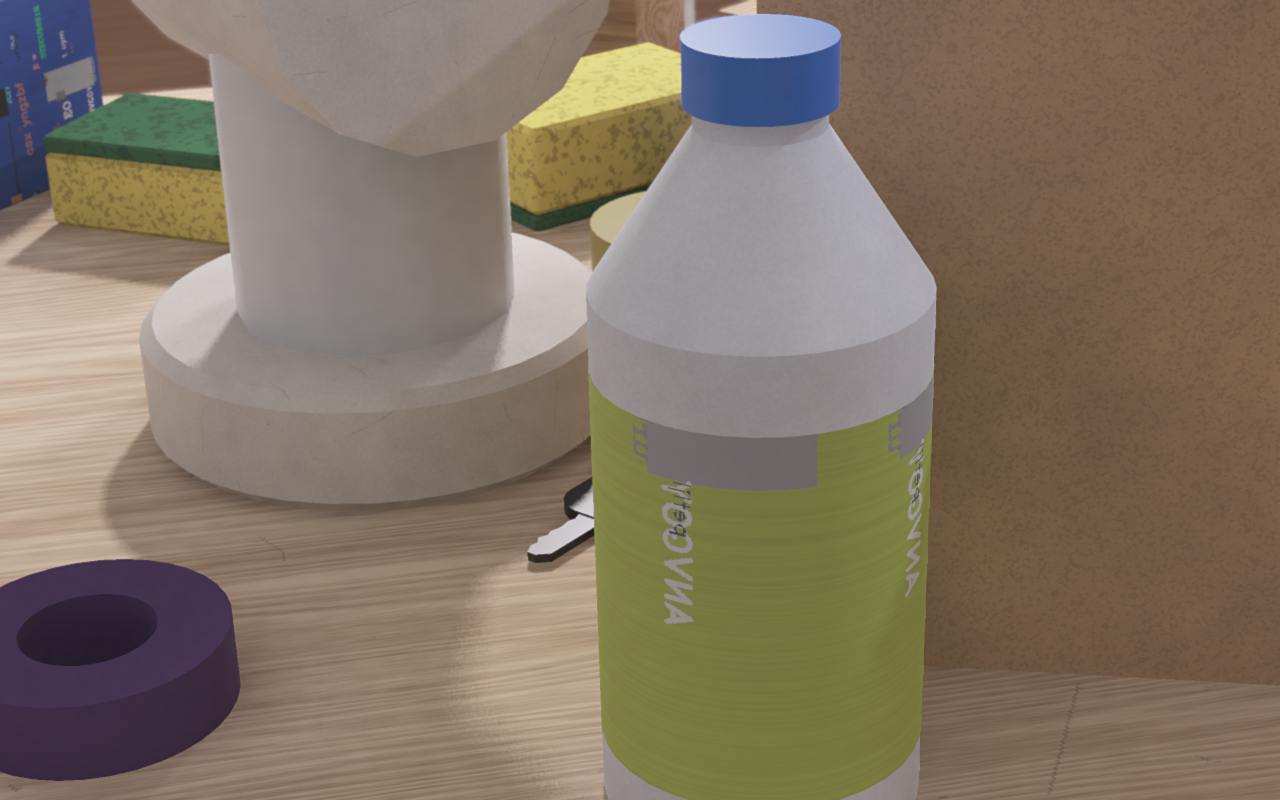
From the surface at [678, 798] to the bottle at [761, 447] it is 8.4 cm.
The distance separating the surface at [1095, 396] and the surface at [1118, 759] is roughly 8.0 cm.
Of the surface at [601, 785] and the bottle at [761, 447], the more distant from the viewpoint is the surface at [601, 785].
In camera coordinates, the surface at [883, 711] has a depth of 44.2 cm.
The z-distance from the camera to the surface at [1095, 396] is 48.2 cm.
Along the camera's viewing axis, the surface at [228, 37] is 55.5 cm out.
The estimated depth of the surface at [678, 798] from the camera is 44.7 cm.
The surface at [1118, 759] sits 48.0 cm from the camera.
